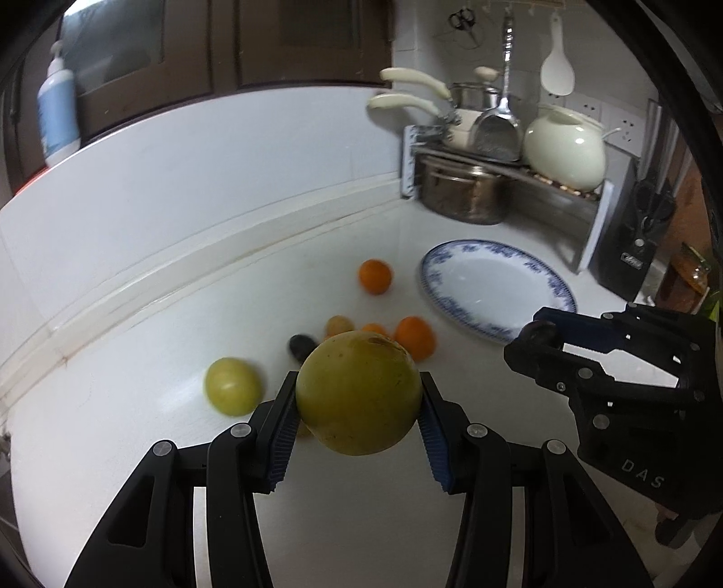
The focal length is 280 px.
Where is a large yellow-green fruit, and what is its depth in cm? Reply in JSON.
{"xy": [357, 384], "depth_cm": 8.2}
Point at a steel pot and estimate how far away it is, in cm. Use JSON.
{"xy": [463, 192], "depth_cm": 44.5}
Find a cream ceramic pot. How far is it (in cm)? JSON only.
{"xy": [563, 145], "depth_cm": 27.1}
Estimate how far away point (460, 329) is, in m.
0.28
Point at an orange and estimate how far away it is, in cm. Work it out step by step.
Location: (415, 335)
Opposite edges: (400, 320), (432, 354)
Size in the image = sqrt((432 - 400)**2 + (354 - 320)**2) = 47 px
True size ~ 4.0 cm
Distance = focal length * true size / size in the image = 280 * 4.0 / 47 = 23.8 cm
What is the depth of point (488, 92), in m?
0.34
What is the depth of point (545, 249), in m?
0.42
